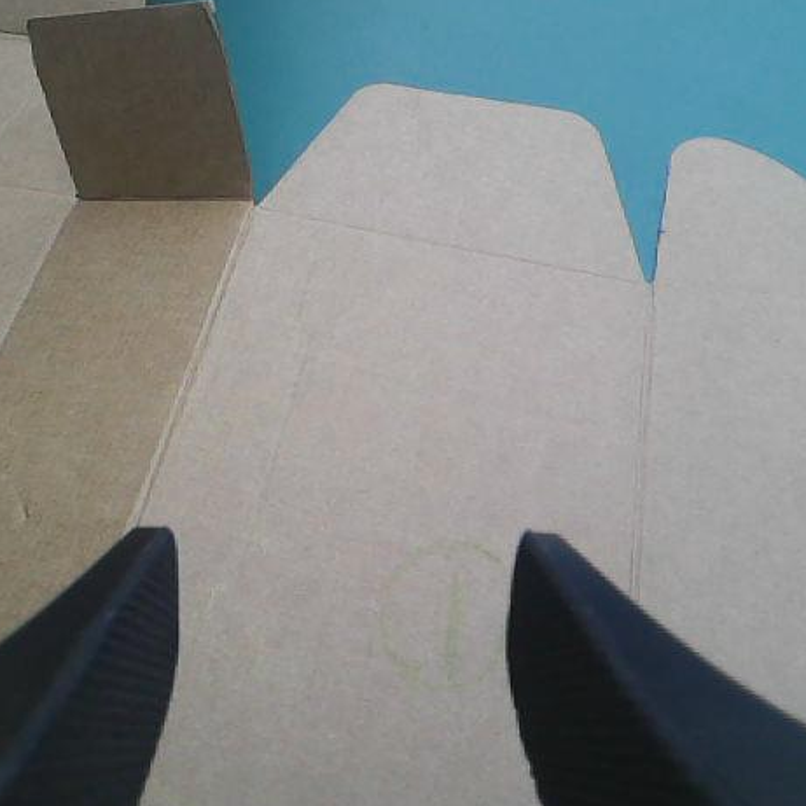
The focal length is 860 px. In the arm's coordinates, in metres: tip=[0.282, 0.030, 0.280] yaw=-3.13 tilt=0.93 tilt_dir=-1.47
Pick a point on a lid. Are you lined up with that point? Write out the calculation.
Lid: at (441, 387)
Going straight down, the gripper lands at: (399, 775)
Offset right in the picture ≈ 0.021 m
Offset up in the picture ≈ 0.147 m
Picture right, in the arm's axes = (cos(yaw), sin(yaw)) = (cos(-3.13), sin(-3.13)) = (-1.000, -0.012)
Picture up, in the arm's axes = (-sin(yaw), cos(yaw)) = (0.012, -1.000)
Move = offset right * picture right + offset up * picture up = 0.021 * (-1.000, -0.012) + 0.147 * (0.012, -1.000) = (-0.019, -0.147) m
Target = tip + move = (0.282, 0.030) + (-0.019, -0.147) = (0.263, -0.117) m
Length of the move = sqrt((-0.019)^2 + (-0.147)^2) = 0.148 m
Lined up (within 0.02 m)? 0.148 >= 0.02, so no
